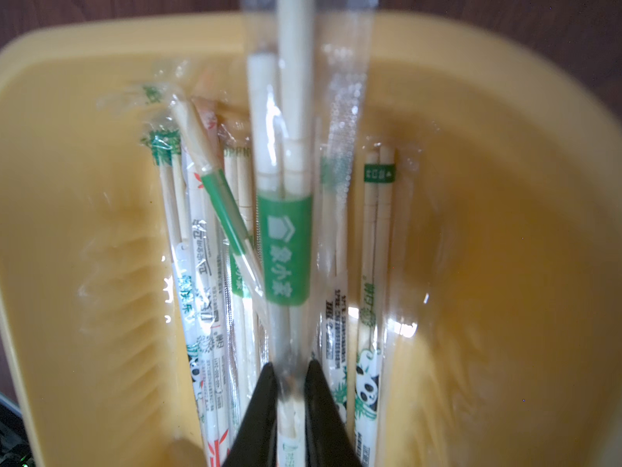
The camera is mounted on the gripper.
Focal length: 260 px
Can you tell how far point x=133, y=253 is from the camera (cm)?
About 12.5 centimeters

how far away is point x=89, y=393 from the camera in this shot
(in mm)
About 117 millimeters

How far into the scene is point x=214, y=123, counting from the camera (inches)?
About 3.8 inches

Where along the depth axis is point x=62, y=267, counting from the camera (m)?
About 0.098 meters

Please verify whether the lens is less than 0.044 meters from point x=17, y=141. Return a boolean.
False

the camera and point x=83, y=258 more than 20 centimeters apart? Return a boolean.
False

